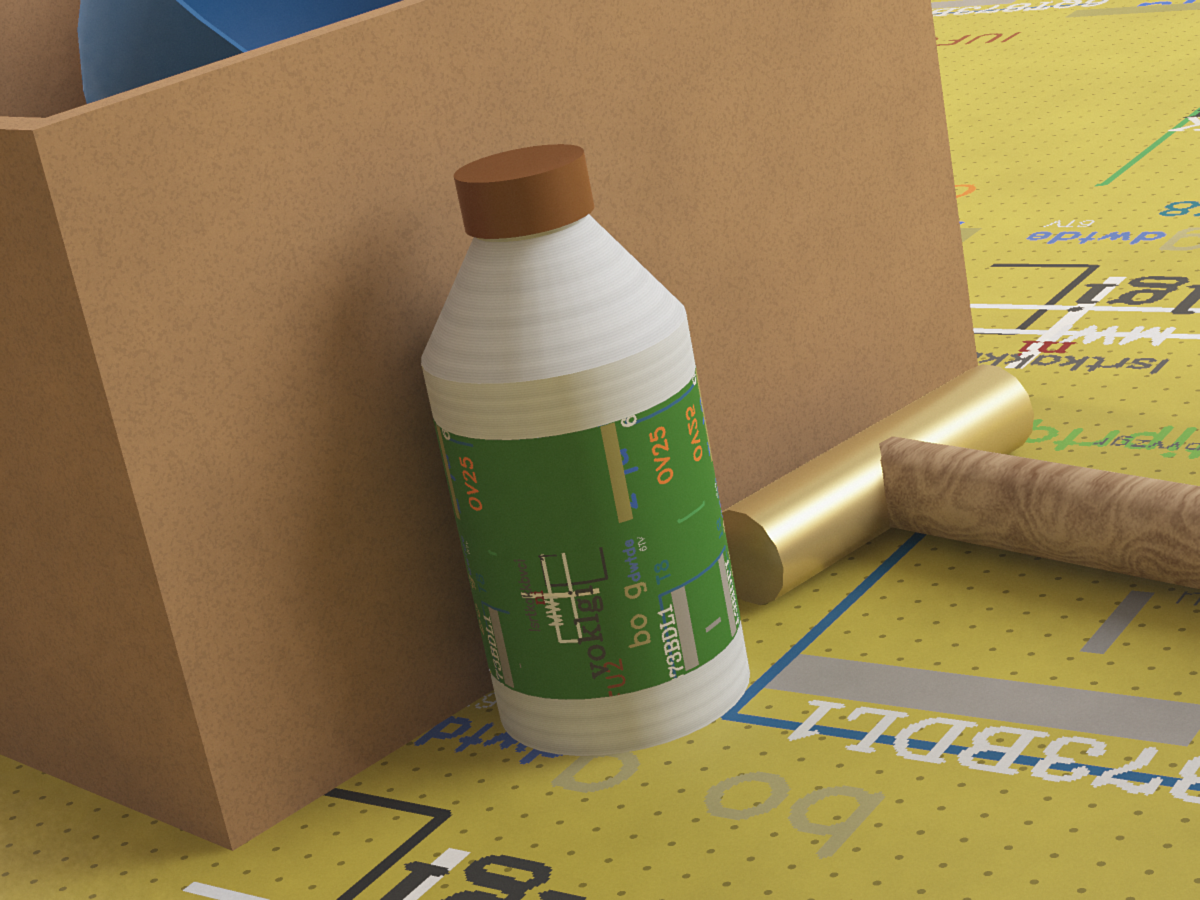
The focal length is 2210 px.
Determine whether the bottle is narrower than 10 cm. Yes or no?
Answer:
yes
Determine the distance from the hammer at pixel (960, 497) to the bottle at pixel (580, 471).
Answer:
12.7 cm
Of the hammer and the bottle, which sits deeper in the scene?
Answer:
the hammer
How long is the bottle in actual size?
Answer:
14.2 cm
